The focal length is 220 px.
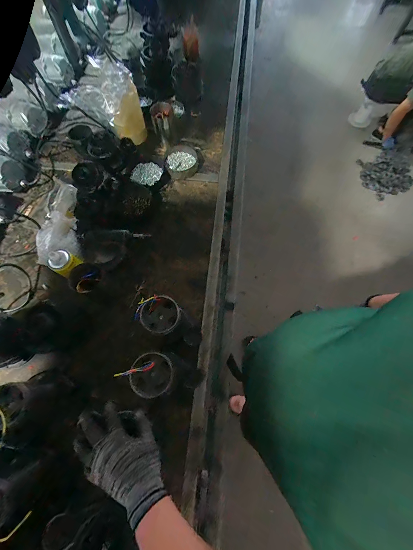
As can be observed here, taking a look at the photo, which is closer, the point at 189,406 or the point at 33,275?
the point at 189,406

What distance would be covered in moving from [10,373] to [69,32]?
1496 mm

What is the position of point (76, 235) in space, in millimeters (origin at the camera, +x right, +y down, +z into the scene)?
(-429, -132, 744)

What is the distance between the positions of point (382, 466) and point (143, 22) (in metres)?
1.780

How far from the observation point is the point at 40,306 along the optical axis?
0.615 meters

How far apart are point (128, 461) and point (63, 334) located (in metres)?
0.383

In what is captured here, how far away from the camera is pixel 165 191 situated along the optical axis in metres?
0.889

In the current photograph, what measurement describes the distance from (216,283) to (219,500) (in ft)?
1.816

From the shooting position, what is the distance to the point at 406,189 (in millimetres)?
2131

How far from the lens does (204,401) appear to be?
65.2 centimetres

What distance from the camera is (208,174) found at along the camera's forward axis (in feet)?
3.014

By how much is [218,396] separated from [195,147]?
3.136 ft

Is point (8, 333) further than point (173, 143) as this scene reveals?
No

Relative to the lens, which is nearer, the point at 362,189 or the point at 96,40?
the point at 96,40

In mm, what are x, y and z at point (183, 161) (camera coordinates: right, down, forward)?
(-94, -475, 934)

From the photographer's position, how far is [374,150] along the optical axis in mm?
2121

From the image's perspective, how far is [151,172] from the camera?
0.903 metres

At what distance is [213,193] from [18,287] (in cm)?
76.6

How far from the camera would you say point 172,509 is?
35.9 cm

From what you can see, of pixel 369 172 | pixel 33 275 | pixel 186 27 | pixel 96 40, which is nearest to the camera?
pixel 33 275

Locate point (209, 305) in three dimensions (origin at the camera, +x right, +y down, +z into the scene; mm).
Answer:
(8, 101, 734)

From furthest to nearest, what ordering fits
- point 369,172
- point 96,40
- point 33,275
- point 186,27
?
point 369,172 > point 186,27 > point 96,40 > point 33,275

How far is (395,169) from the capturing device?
2.072 metres
